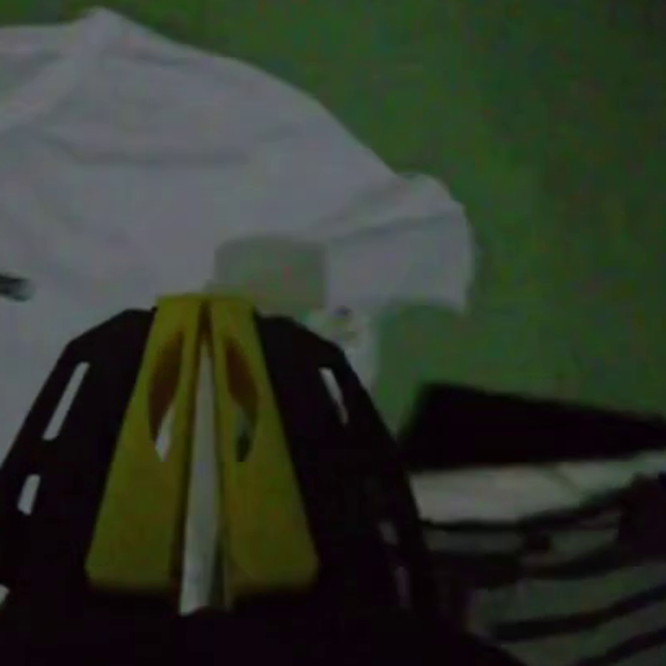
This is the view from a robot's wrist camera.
Quick check: how far is the surface at x=355, y=13 from the surface at x=80, y=270? Use mm.

287 mm.

Which is farther from the spot the photo was taken from, the surface at x=80, y=270 or the surface at x=353, y=155?

The surface at x=353, y=155.

Which has the larger distance to the camera, the surface at x=355, y=13 or the surface at x=111, y=77?

The surface at x=355, y=13.

i need the depth for the surface at x=149, y=147
Use mm.

258 mm.

Guess how far the surface at x=315, y=92 is from the lens. Use mm.

298 mm.

